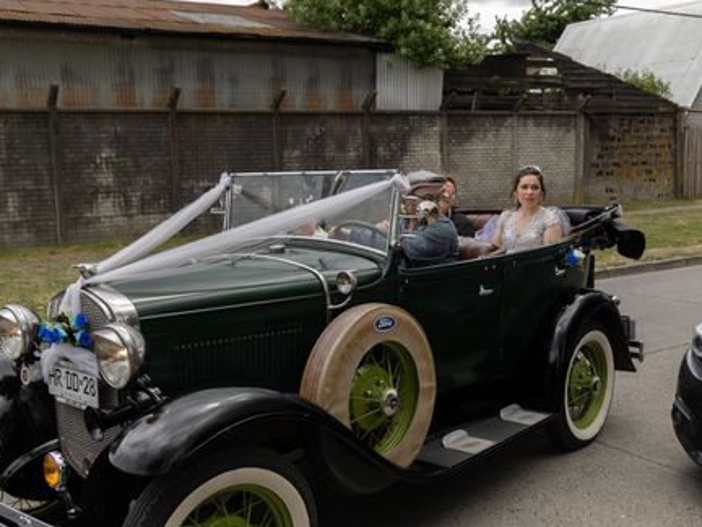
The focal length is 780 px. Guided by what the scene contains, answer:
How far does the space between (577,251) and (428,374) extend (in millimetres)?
1789

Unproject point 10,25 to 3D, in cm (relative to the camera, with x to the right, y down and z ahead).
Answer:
(-568, -397, 1297)

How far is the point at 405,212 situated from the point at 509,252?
78cm

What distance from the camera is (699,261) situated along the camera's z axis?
12065mm

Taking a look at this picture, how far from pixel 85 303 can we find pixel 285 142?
11793 millimetres

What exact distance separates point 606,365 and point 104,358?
3.23 metres

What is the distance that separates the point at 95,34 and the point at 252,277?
11959 millimetres

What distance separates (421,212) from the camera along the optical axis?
373 cm

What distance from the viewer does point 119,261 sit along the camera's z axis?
11.4 ft

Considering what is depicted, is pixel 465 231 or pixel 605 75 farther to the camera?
pixel 605 75

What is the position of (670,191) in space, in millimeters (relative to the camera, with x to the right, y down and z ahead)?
(8598, -1943, 21210)

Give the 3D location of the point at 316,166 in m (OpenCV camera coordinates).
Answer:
(-0.67, -1.84, 14.84)

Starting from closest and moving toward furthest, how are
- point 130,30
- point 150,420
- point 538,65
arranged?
point 150,420
point 130,30
point 538,65

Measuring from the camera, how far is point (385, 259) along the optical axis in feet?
12.1

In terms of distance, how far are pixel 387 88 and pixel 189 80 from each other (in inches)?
176

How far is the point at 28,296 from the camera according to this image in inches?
343

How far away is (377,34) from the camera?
17.7m

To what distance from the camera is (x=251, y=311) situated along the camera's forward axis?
321 centimetres

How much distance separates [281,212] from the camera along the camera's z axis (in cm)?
402

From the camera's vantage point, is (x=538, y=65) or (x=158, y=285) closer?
(x=158, y=285)

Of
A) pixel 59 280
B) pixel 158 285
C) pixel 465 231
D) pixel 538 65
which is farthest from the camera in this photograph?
pixel 538 65

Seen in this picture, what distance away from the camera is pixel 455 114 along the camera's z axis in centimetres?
1671

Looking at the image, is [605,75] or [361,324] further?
[605,75]
